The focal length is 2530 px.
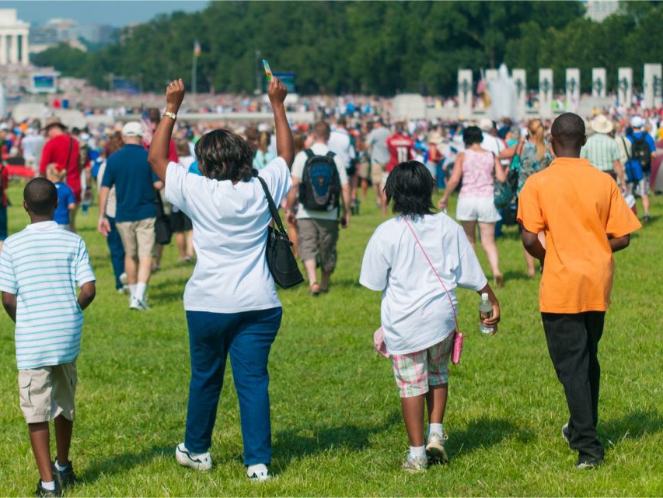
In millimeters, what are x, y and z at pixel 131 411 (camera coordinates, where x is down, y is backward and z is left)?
(1027, -15995, 1266)

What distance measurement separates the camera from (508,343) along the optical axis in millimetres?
19506

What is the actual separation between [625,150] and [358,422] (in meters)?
22.9

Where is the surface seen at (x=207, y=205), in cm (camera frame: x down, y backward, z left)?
(-20, -1171, 58)

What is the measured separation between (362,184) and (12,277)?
39.6 metres

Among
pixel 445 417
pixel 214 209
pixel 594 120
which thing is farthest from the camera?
pixel 594 120

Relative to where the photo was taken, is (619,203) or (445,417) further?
(445,417)

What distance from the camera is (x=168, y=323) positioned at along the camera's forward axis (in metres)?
22.8

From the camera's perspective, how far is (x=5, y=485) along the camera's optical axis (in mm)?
12571

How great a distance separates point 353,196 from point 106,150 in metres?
9.86

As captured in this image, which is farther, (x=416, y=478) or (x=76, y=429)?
(x=76, y=429)

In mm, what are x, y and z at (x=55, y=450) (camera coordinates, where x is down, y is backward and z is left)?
(1117, -14033, 1534)

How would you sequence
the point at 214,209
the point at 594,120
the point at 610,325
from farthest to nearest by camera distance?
the point at 594,120
the point at 610,325
the point at 214,209

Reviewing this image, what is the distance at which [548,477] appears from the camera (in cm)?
1205

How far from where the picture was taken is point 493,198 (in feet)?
83.4

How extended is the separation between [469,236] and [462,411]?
11.0 meters

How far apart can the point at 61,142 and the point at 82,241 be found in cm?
1714

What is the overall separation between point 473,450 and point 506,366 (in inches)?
179

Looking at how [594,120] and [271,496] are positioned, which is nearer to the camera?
[271,496]

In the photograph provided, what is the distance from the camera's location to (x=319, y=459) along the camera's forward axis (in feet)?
42.9

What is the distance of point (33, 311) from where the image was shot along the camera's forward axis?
11.5 metres

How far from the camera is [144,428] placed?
595 inches

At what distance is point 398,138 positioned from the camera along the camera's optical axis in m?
47.1
